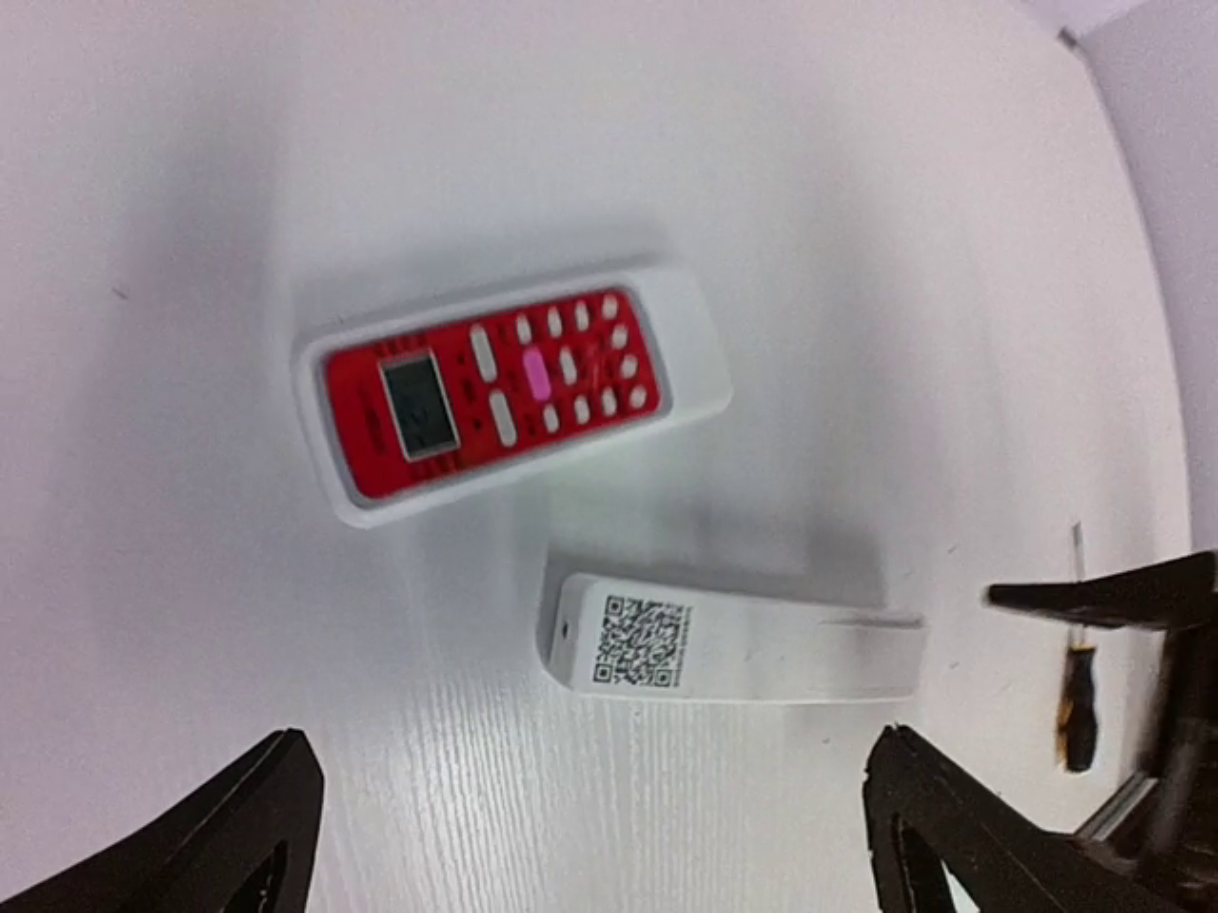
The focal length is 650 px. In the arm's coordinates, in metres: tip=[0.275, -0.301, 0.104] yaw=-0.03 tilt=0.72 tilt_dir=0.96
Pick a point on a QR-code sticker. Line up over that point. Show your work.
QR-code sticker: pixel (644, 632)
Where the gripper would land: (447, 666)
Offset right in the picture ~ 0.053 m
Offset up in the picture ~ 0.012 m
Picture right, in the arm's axes = (cos(yaw), sin(yaw)) = (cos(-0.03), sin(-0.03)) = (1.000, -0.030)
Picture up, in the arm's axes = (-sin(yaw), cos(yaw)) = (0.030, 1.000)
Move = offset right * picture right + offset up * picture up = 0.053 * (1.000, -0.030) + 0.012 * (0.030, 1.000) = (0.053, 0.010) m
New position = tip + move = (0.275, -0.301) + (0.053, 0.010) = (0.328, -0.291) m
Distance to move = sqrt(0.053**2 + 0.010**2) = 0.054 m
Lined up before moving (within 0.02 m)? 0.054 >= 0.02, so no
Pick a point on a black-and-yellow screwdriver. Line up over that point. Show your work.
Black-and-yellow screwdriver: pixel (1076, 712)
Where the gripper would land: (447, 666)
Offset right in the picture ~ 0.360 m
Offset up in the picture ~ -0.080 m
Picture right, in the arm's axes = (cos(yaw), sin(yaw)) = (cos(-0.03), sin(-0.03)) = (1.000, -0.030)
Picture up, in the arm's axes = (-sin(yaw), cos(yaw)) = (0.030, 1.000)
Move = offset right * picture right + offset up * picture up = 0.360 * (1.000, -0.030) + (-0.080) * (0.030, 1.000) = (0.358, -0.091) m
New position = tip + move = (0.275, -0.301) + (0.358, -0.091) = (0.633, -0.392) m
Distance to move = sqrt(0.358**2 + (-0.091)**2) = 0.369 m
Lined up before moving (within 0.02 m)? 0.369 >= 0.02, so no
